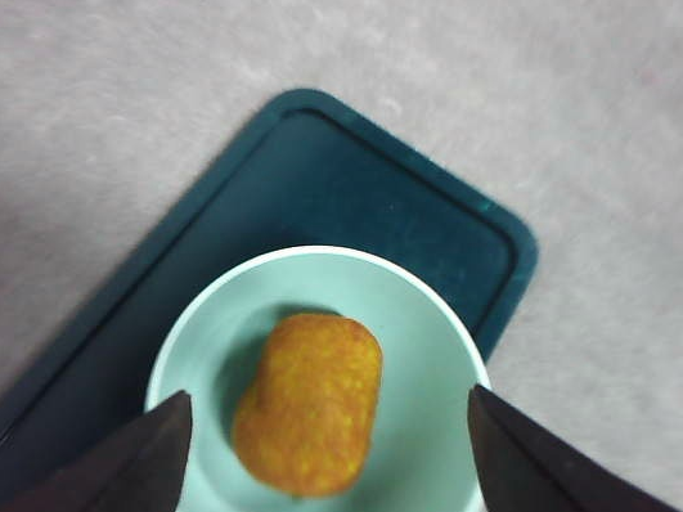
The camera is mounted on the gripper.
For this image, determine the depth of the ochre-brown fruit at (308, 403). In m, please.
0.210 m

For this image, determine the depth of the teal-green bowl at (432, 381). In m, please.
0.236 m

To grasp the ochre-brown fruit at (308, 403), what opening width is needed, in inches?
2.0 in

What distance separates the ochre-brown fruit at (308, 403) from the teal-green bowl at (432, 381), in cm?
5.6 cm

